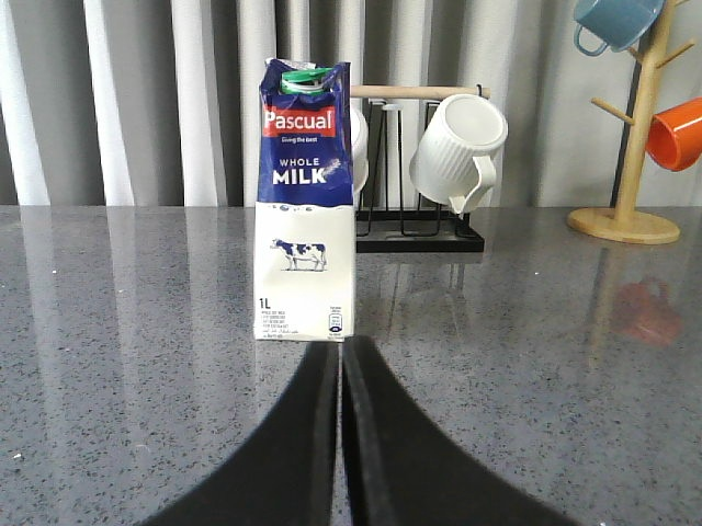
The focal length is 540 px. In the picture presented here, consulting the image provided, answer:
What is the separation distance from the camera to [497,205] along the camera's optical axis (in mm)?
812

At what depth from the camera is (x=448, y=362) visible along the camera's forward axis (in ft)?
1.263

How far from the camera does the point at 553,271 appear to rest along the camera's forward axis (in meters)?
0.563

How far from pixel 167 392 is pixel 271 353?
76 millimetres

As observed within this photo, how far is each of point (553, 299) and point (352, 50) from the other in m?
0.419

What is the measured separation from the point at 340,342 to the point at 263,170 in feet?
0.432

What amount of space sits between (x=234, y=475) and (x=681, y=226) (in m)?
0.812

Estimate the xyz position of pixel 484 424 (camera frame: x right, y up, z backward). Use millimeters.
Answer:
(78, -110, -320)

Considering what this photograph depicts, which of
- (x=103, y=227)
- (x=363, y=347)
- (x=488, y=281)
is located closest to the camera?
(x=363, y=347)

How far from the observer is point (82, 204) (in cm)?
77.1

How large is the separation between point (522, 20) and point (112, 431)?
0.699 metres

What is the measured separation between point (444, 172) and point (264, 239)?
26.1 cm

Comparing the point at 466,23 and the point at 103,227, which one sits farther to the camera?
the point at 466,23

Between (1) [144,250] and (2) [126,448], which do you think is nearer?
(2) [126,448]

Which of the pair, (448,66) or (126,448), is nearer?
(126,448)

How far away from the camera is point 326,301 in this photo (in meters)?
0.389

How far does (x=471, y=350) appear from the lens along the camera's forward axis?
15.78 inches

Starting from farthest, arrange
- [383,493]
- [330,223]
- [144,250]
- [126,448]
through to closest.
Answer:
[144,250] → [330,223] → [126,448] → [383,493]

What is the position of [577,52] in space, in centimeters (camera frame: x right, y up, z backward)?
(31.4, 26.1, -75.6)

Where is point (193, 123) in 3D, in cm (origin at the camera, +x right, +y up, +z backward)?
(-21.2, 15.5, -72.3)

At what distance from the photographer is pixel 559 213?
30.67 inches

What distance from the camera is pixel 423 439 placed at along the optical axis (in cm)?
7.5

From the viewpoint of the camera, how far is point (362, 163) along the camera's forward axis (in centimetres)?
55.6
